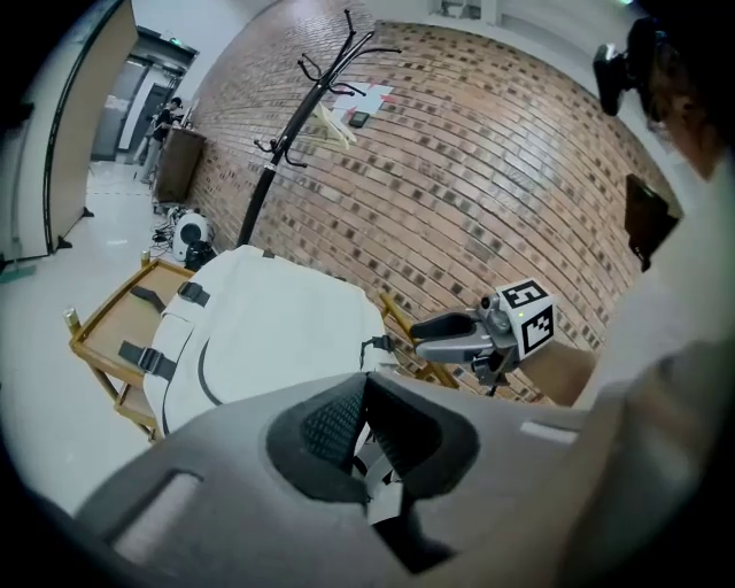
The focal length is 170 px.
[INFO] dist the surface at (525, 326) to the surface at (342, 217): 81.4 centimeters
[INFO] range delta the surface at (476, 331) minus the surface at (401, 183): -47.2 centimeters
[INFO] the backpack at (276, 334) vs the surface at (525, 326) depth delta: 8.2 centimeters
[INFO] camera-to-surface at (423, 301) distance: 73.6 centimeters
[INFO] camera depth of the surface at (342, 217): 80.2 centimeters
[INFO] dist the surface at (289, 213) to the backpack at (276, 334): 90.5 centimeters
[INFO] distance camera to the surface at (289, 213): 91.2 centimeters
